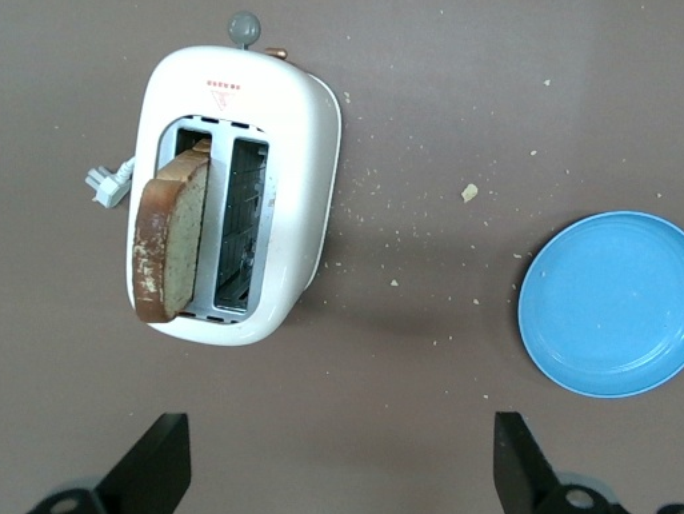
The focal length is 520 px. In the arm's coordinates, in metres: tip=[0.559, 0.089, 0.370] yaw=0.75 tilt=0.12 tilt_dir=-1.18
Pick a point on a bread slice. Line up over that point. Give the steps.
Bread slice: at (168, 220)
Where the gripper would land: (381, 216)
Offset right in the picture ≈ -0.120 m
Offset up in the picture ≈ 0.039 m
Picture right, in the arm's axes = (cos(yaw), sin(yaw)) = (cos(0.75), sin(0.75)) = (0.732, 0.682)
Picture up, in the arm's axes = (-sin(yaw), cos(yaw)) = (-0.682, 0.732)
Move = offset right × picture right + offset up × picture up = -0.120 × (0.732, 0.682) + 0.039 × (-0.682, 0.732) = (-0.114, -0.053) m
New position = tip + move = (0.559, 0.089) + (-0.114, -0.053) = (0.445, 0.036) m
Length of the move = √((-0.114)² + (-0.053)²) = 0.126 m
Lined up to begin with (within 0.02 m)? 0.126 ≥ 0.02, so no
